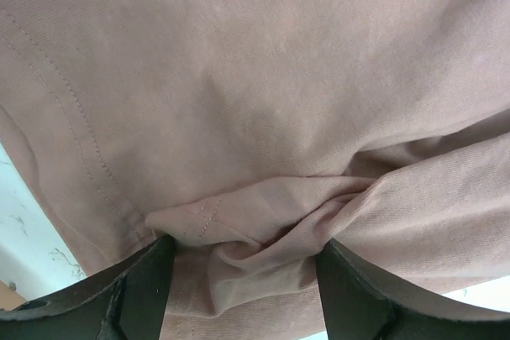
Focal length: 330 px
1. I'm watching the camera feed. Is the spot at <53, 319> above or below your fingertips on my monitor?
The spot at <53, 319> appears below the fingertips in the frame.
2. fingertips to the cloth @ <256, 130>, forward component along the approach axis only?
Close to 2.6 centimetres.
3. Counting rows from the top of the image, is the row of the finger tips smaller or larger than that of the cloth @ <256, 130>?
The row number is larger for the finger tips.
